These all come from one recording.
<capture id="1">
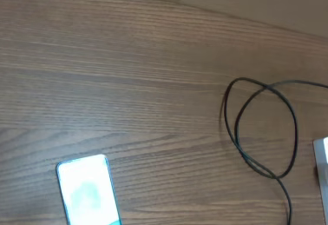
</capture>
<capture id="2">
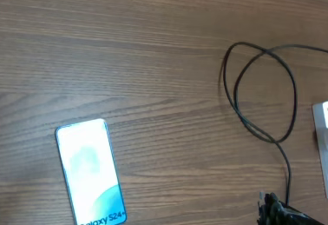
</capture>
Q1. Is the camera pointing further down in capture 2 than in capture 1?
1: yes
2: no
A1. 1

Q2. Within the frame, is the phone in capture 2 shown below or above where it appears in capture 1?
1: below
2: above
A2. 2

